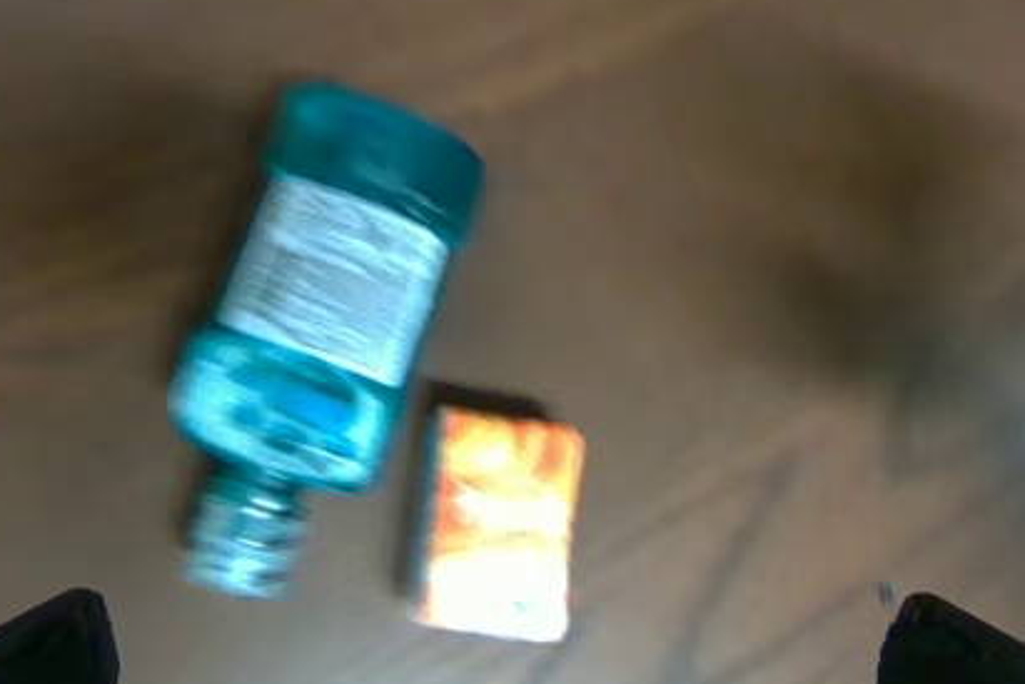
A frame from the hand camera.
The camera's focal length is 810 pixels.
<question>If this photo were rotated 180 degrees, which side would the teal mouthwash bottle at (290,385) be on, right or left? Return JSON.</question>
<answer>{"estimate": "right"}</answer>
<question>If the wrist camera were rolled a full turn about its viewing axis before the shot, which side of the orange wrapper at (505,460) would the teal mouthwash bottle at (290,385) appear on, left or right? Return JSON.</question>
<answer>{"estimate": "left"}</answer>
